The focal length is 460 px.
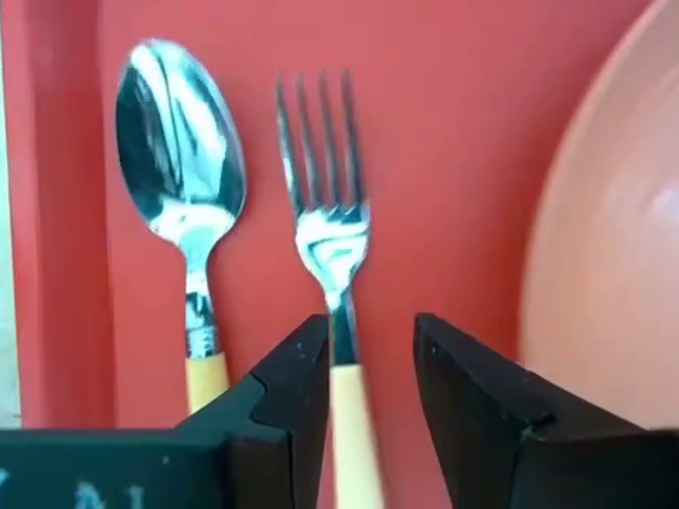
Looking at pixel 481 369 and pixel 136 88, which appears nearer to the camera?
pixel 481 369

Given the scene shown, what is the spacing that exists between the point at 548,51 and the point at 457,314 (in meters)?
0.097

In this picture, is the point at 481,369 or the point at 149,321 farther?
the point at 149,321

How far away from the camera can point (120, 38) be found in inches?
6.55

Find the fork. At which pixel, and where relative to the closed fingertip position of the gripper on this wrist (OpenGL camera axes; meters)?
(333,255), offset (-0.009, 0.020, -0.055)

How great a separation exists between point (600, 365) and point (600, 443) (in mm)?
131

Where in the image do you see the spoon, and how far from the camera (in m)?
[183, 156], 0.157 m

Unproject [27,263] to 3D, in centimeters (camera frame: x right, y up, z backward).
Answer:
(-10.9, -0.3, -15.4)

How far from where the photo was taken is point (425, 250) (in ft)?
0.544

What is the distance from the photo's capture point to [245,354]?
0.559 feet

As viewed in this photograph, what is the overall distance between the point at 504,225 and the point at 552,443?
0.123m

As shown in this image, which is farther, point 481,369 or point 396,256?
point 396,256

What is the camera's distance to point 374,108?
165 millimetres

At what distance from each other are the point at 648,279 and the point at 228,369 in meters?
0.150

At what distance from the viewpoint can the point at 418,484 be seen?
0.169 m

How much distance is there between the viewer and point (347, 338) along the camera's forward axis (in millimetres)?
164

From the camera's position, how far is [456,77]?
0.163 m

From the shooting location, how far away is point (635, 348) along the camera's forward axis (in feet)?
0.507

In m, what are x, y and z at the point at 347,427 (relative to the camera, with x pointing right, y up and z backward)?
(0.003, -0.062, -0.163)
